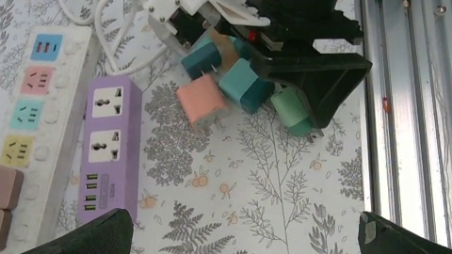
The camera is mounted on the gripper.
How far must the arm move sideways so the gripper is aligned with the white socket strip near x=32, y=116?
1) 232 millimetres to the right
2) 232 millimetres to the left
2
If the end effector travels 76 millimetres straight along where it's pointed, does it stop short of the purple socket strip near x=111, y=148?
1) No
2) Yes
2
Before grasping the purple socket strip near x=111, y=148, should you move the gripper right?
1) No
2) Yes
1
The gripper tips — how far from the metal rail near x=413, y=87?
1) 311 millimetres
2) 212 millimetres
1
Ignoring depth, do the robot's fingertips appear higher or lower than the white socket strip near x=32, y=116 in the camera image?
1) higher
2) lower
2
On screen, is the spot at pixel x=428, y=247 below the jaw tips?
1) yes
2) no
1
